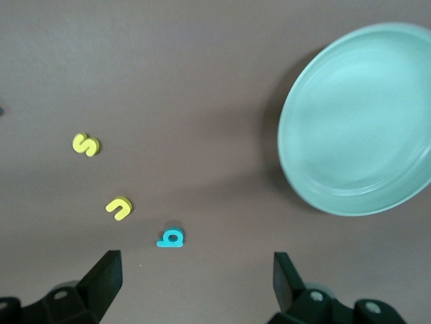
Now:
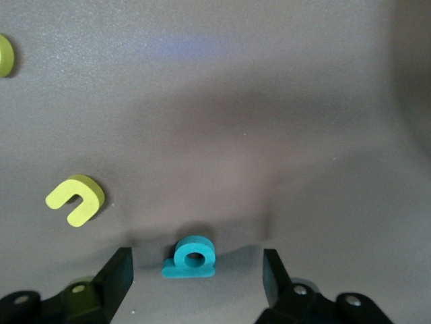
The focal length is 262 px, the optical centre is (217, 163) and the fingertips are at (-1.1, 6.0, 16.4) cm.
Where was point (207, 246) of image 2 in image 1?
[179, 231]
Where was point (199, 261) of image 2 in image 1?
[175, 239]
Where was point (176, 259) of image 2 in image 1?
[164, 237]
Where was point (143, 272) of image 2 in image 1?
[147, 243]
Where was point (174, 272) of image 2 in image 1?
[163, 244]
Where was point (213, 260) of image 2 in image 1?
[182, 239]
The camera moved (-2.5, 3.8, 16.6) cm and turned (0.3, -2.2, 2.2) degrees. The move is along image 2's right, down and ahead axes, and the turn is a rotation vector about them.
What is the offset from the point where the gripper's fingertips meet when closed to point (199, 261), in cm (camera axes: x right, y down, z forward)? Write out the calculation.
Same point in image 1: (175, 239)
Lens distortion: small
Corrected for the turn = (175, 239) rotated by (-0.3, 2.2, -2.2) degrees = (188, 241)
Disparity in y = 241 − 261 = -20 px
Pixels from centre = 241 − 163 = 78 px
Depth = (focal length × move down − pixels from centre × move ahead) ÷ disparity = (262 × 3.8 − 78 × 16.6) ÷ (-20) = (995.6 − 1294.8) ÷ (-20) = -299.2 ÷ (-20) = 15.0 cm
Right of the camera = (x − centre x) × depth ÷ focal length = (199 − 217) × 15.0 ÷ 262 = -1.0 cm
Down from the camera = (y − centre y) × depth ÷ focal length = (261 − 163) × 15.0 ÷ 262 = 5.6 cm
Offset = (right, down, depth) − fingertips = (-1.0, 5.6, 15.0) − (-1.1, 6.0, 16.4) = (0.1, -0.4, -1.4) cm
Would the fingertips close on that exact spot? yes
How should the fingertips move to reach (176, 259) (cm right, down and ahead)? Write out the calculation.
Same point in image 1: (164, 237)
Lens distortion: small
Corrected for the turn = (164, 237) rotated by (-0.3, 2.2, -2.2) degrees = (177, 240)
Disparity in y = 240 − 259 = -19 px
Pixels from centre = 240 − 163 = 77 px
Depth = (focal length × move down − pixels from centre × move ahead) ÷ disparity = (262 × 3.8 − 77 × 16.6) ÷ (-19) = (995.6 − 1278.2) ÷ (-19) = -282.6 ÷ (-19) = 14.9 cm
Right of the camera = (x − centre x) × depth ÷ focal length = (176 − 217) × 14.9 ÷ 262 = -2.3 cm
Down from the camera = (y − centre y) × depth ÷ focal length = (259 − 163) × 14.9 ÷ 262 = 5.5 cm
Offset = (right, down, depth) − fingertips = (-2.3, 5.5, 14.9) − (-1.1, 6.0, 16.4) = (-1.2, -0.5, -1.5) cm
Would the fingertips close on that exact spot? yes
